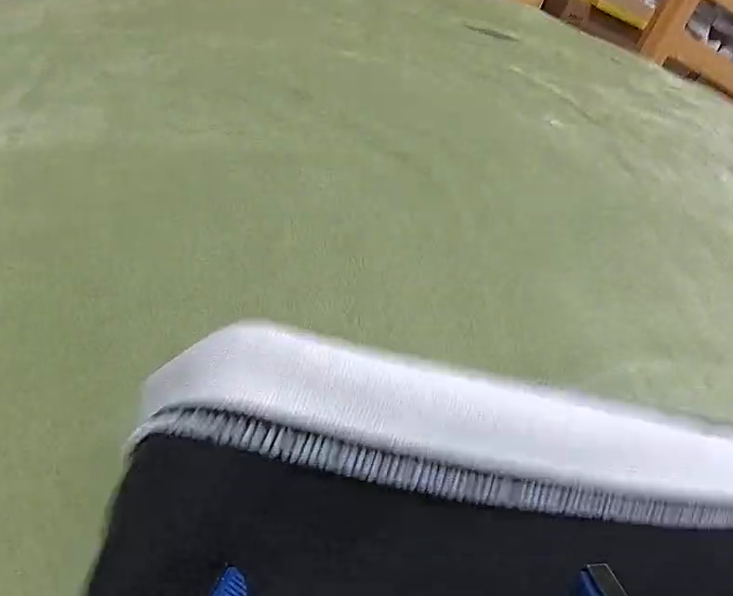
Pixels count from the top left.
From the viewpoint of this photo, the surface at x=508, y=223 is 35.2 cm away.
The 3D distance between the surface at x=49, y=353 and the surface at x=93, y=208 comes to 9.6 cm.
The z-distance from the camera to the surface at x=552, y=483 is 12.1 cm.
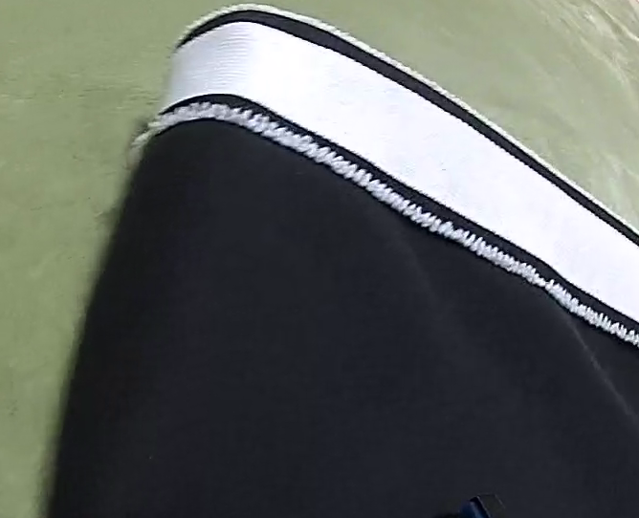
From the viewpoint of this photo, the surface at x=604, y=25 is 64.5 cm away.
The 3D distance between the surface at x=206, y=496 and the surface at x=604, y=25 comes to 75.2 cm.
The z-distance from the camera to the surface at x=625, y=41 is 65.5 cm.
